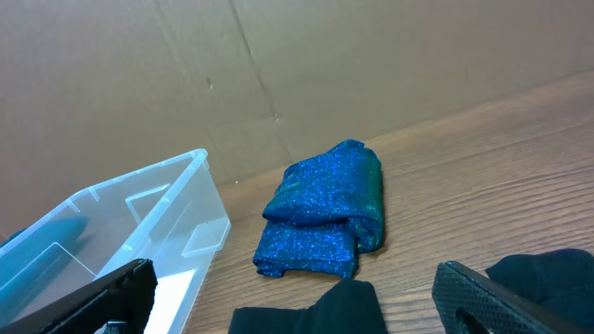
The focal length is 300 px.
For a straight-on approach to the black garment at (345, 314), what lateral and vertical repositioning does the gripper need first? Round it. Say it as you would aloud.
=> right by five centimetres, then down by sixteen centimetres
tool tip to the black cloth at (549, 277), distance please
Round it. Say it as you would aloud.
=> twenty-six centimetres
